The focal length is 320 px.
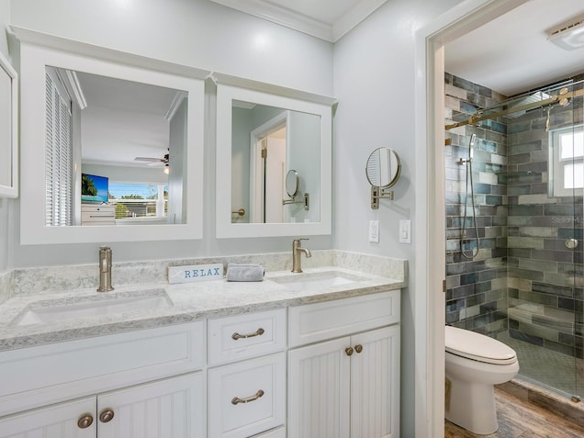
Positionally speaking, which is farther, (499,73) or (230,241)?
(499,73)

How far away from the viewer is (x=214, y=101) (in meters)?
1.77

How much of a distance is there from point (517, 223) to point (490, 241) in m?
0.27

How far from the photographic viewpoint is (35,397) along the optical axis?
945 mm

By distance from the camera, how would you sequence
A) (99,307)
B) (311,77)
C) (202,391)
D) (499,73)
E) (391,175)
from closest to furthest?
(202,391)
(99,307)
(391,175)
(311,77)
(499,73)

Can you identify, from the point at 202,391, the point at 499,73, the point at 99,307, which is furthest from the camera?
the point at 499,73

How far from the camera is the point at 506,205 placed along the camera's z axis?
2805 mm

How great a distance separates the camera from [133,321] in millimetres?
1055

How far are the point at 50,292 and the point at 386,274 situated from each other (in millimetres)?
1613

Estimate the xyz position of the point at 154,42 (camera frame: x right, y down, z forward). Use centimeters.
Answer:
(-70, -90, 162)

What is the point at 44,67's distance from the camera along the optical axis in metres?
1.40

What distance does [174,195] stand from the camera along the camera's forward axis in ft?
5.48

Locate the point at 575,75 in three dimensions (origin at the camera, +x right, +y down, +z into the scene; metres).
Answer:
(2.34, -1.18, 2.61)

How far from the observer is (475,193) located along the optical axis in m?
2.70

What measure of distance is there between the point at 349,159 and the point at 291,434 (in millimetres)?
1513

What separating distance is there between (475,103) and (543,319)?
1.88 m

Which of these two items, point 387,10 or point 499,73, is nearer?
point 387,10

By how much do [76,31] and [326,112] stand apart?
1.40 m

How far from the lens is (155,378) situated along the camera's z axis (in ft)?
3.61

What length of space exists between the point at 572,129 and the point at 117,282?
3127mm

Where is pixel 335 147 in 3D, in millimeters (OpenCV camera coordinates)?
(296, -486, 2154)

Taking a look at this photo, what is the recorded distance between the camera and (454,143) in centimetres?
260

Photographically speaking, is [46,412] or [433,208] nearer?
[46,412]
